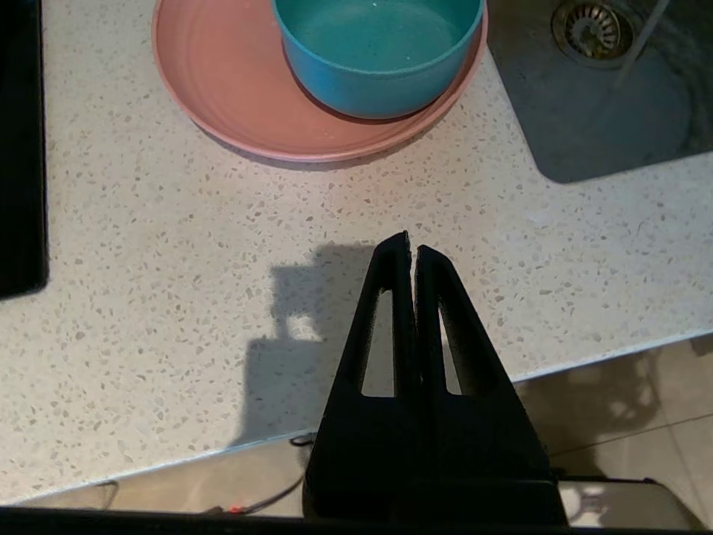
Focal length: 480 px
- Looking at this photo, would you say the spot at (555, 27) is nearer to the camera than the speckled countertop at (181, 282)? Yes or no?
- no
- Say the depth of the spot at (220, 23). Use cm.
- 31.2cm
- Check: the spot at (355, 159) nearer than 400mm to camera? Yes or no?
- yes
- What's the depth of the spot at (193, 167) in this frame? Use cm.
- 29.2cm
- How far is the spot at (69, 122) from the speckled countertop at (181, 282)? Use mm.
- 134mm
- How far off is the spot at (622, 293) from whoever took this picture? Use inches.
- 10.2in
